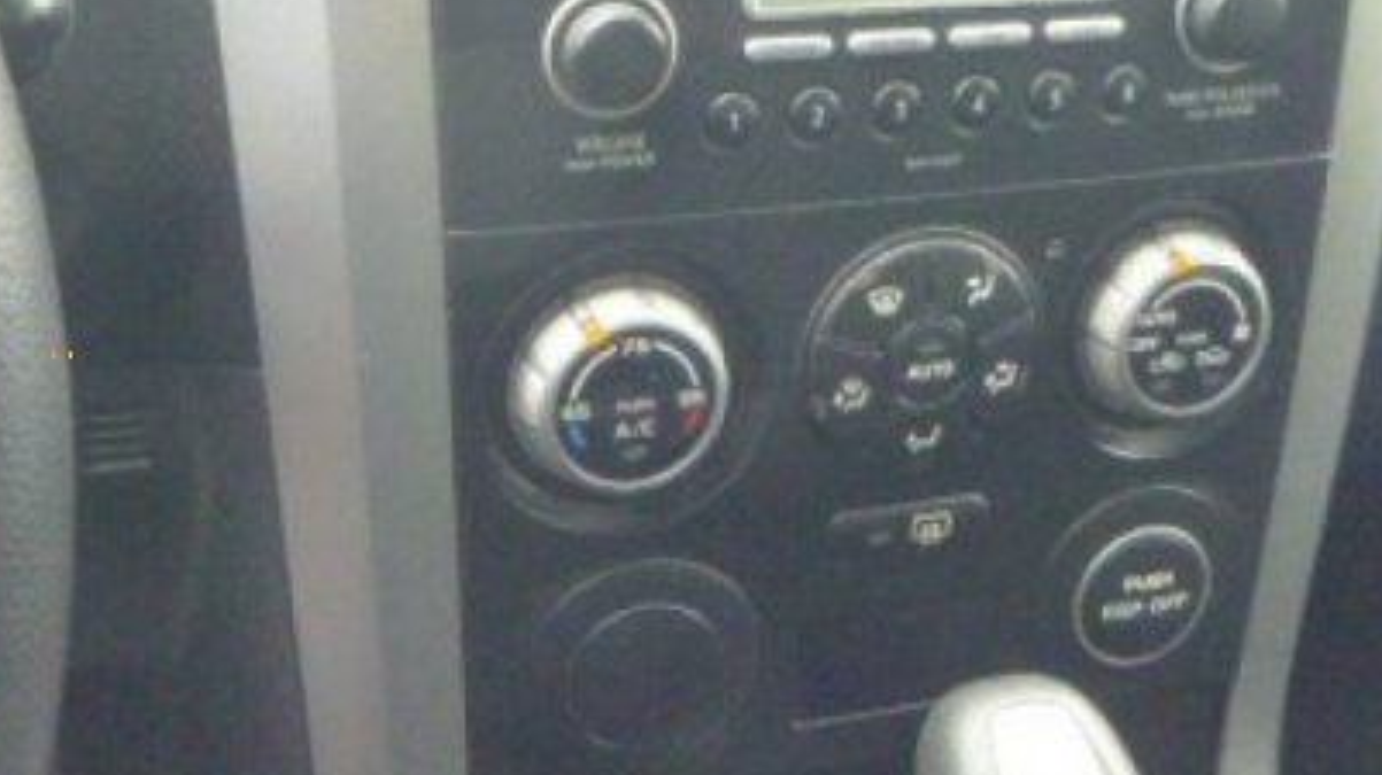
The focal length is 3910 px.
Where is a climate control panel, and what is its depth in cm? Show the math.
Pixel: (863, 459)
Edges: (470, 563), (1283, 356)
Span in pixels = sqrt((1283 - 470)**2 + (563 - 356)**2) = 839 px
Actual span ~ 22.7 cm
Depth = focal length * actual span / span in pixels = 3910 * 22.7 / 839 = 105.8 cm
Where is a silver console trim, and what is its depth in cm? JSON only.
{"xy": [332, 84], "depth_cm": 95.9}
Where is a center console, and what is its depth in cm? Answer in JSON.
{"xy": [859, 25], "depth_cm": 100.3}
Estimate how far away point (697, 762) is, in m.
1.08
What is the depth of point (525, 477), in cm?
101.8
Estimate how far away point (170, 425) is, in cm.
108.4
